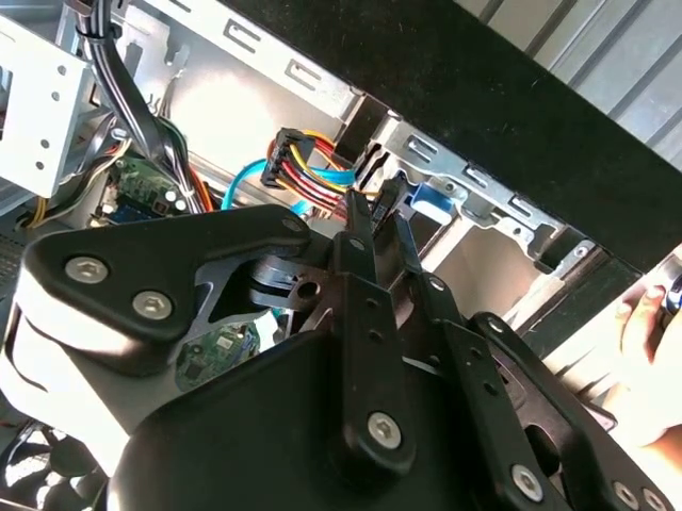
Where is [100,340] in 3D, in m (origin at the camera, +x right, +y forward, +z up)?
(-0.038, 0.066, -0.014)

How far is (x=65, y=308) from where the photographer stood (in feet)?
0.212

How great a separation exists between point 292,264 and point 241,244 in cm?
1.7

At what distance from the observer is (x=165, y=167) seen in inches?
10.00

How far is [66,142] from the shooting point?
15.9 cm

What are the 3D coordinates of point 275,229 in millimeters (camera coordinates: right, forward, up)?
(-16, 106, 6)

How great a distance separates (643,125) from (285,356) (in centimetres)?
34.3

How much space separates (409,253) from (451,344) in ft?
0.158

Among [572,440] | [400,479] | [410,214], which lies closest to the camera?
[400,479]

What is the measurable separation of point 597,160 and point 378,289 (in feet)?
0.323

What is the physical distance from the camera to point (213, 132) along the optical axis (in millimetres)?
320

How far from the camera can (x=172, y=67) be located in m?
0.239

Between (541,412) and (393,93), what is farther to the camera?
(393,93)

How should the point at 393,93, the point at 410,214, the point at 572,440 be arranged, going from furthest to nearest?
the point at 410,214
the point at 393,93
the point at 572,440

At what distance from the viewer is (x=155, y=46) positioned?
23.3 centimetres

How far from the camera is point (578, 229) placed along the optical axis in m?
0.155

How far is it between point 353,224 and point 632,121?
0.933 feet

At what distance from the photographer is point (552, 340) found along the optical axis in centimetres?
18.2

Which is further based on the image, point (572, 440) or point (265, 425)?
point (572, 440)

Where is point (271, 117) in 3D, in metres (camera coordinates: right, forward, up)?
(-0.051, 0.314, 0.101)

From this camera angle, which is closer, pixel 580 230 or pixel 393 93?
pixel 393 93

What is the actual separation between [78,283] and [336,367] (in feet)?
0.147

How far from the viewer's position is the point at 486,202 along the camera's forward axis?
17.4 centimetres
